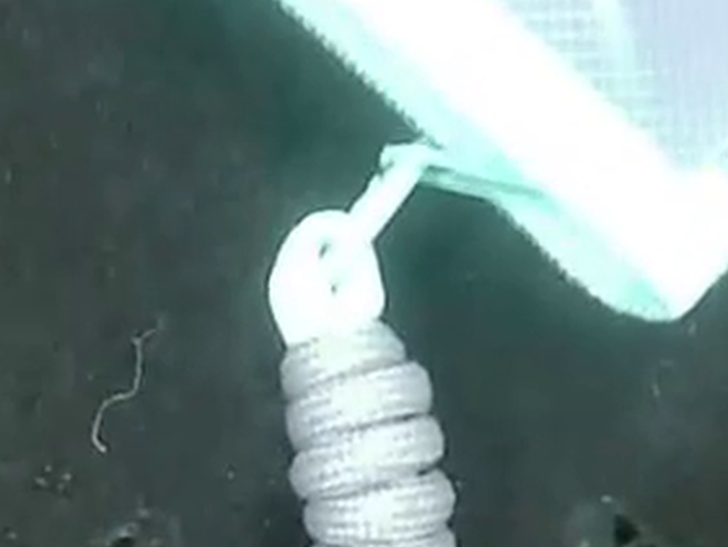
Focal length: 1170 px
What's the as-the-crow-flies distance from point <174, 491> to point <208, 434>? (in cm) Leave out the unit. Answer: 0.8
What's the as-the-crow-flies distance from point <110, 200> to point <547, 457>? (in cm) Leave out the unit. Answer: 6.4
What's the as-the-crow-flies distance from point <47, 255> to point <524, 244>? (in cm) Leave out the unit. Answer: 5.9
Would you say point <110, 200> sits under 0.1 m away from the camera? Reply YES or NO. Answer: NO
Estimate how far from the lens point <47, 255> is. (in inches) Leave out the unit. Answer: 5.5
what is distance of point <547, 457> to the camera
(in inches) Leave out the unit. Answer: 6.0
